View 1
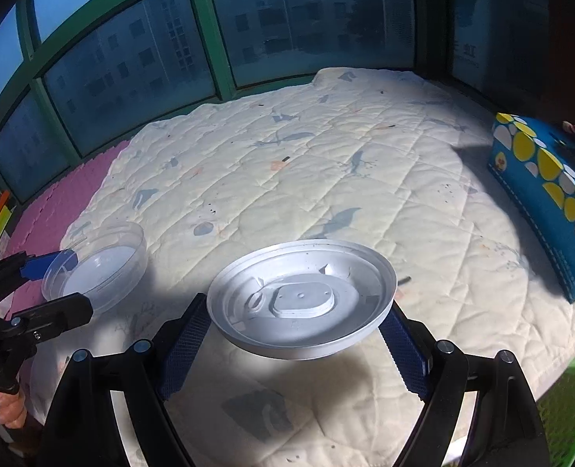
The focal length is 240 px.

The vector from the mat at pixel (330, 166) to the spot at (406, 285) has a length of 17.3 centimeters.
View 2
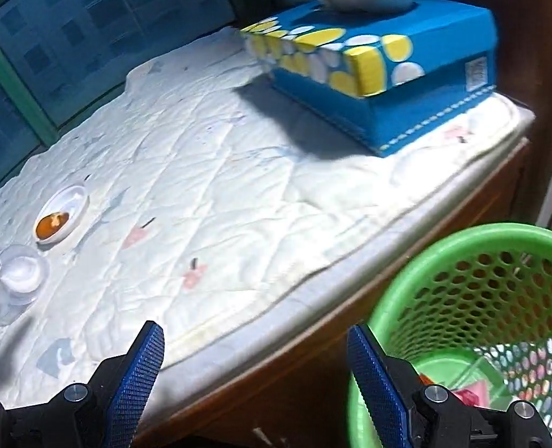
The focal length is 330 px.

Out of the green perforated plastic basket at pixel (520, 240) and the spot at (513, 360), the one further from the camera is the spot at (513, 360).
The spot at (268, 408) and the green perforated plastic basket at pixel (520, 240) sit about 26.2 centimeters from each other.
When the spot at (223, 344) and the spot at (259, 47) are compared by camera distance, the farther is the spot at (259, 47).
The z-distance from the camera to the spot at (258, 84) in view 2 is 41.2 centimeters.
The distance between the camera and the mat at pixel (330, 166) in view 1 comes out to 28.7 centimeters.
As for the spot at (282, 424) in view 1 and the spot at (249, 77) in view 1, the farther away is the spot at (249, 77) in view 1.
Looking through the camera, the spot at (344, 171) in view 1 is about 27.6 centimeters away.
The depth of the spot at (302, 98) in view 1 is 46.8 centimeters.
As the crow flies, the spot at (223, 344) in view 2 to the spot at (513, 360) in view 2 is 36.2 centimeters.
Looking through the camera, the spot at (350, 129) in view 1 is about 34.3 centimeters away.
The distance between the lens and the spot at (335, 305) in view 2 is 20.0 centimeters.
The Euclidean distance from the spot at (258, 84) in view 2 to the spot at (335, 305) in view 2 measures 32.3 centimeters.
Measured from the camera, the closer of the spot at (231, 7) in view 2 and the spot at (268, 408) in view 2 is the spot at (268, 408) in view 2.
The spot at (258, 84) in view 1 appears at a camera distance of 57.3 centimeters.
